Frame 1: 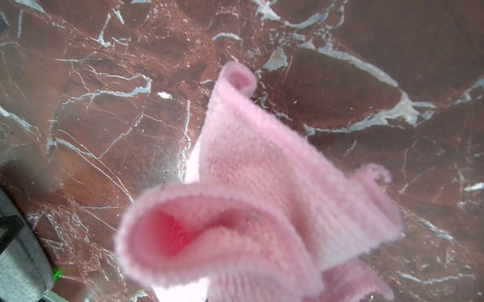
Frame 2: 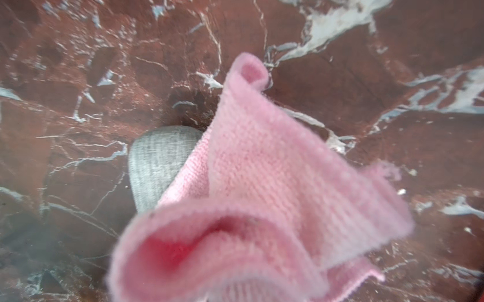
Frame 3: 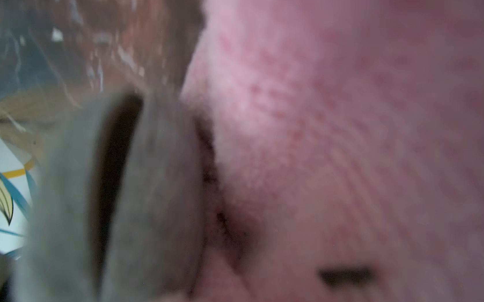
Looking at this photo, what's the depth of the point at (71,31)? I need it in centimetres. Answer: 9.6cm
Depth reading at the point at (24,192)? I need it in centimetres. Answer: 47.4cm
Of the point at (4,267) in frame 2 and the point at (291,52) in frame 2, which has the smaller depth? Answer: the point at (291,52) in frame 2
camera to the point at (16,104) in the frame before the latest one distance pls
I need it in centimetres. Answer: 16.0cm
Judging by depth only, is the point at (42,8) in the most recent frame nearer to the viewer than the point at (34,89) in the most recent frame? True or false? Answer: true
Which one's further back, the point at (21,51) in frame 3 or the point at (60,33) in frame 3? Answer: the point at (21,51) in frame 3
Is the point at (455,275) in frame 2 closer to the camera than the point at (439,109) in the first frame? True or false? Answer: false
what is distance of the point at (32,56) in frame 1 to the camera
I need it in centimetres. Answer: 15.8cm
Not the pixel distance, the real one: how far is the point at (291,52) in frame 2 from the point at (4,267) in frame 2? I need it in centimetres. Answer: 41.1cm
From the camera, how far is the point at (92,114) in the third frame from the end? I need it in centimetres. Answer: 15.9cm
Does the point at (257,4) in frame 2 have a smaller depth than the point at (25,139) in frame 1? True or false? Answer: true
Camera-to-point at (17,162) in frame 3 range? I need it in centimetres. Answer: 45.9cm
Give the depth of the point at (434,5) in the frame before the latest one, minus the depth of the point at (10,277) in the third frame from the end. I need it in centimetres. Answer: -12.1cm
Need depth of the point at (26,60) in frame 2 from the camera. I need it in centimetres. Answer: 14.6cm
